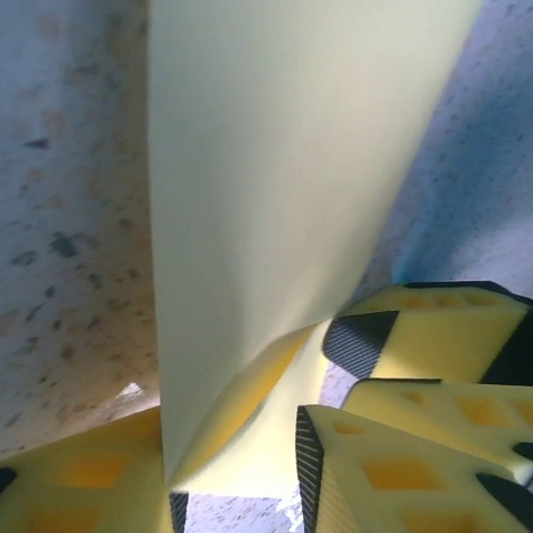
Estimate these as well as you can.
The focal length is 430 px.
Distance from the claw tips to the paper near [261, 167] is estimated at 54 mm.
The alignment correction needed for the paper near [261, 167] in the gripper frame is 3 mm right and 52 mm up.
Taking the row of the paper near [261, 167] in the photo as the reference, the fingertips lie below it.
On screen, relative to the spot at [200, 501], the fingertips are higher.
